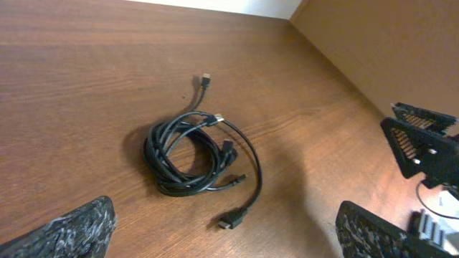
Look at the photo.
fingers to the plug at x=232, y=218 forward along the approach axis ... 150 mm
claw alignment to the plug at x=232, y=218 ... Right 2 mm and down 166 mm
